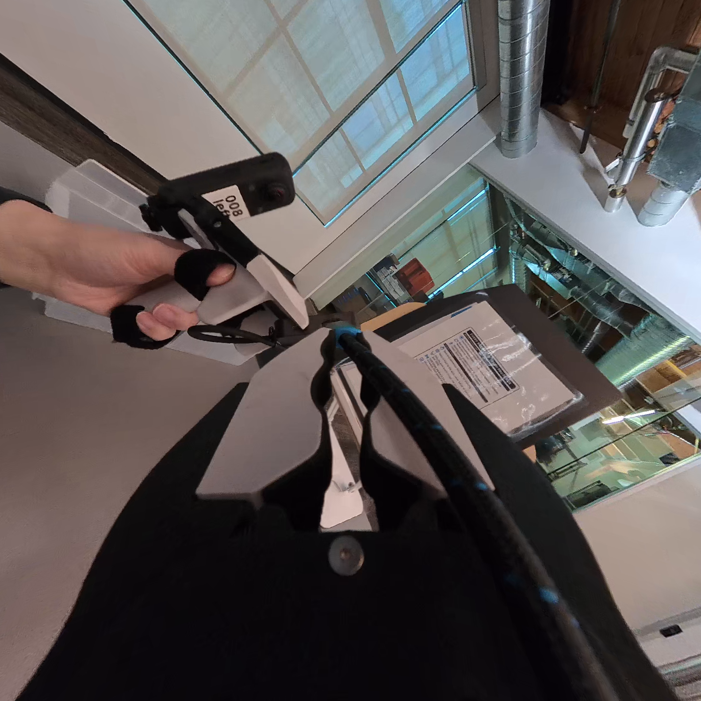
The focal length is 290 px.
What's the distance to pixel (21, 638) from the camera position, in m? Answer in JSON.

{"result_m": 0.191}

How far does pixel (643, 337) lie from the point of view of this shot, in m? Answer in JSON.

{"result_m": 3.293}

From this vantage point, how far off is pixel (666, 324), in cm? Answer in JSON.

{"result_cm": 285.9}

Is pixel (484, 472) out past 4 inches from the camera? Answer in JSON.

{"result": false}

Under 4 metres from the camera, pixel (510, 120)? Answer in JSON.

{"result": true}

